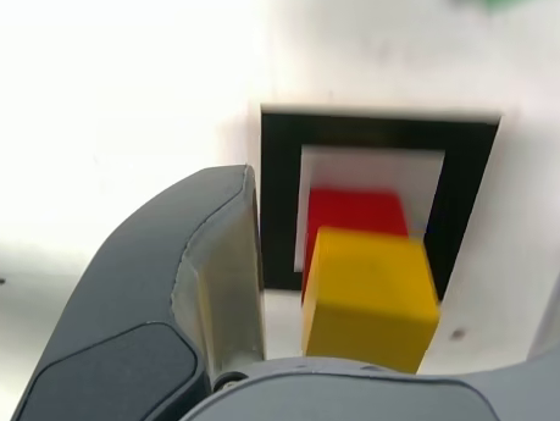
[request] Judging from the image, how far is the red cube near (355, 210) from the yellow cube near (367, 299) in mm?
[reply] 57 mm
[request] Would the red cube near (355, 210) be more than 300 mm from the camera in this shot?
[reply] nope
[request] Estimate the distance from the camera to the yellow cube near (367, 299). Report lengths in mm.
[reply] 156 mm
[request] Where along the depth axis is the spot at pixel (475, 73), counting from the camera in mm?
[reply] 188 mm
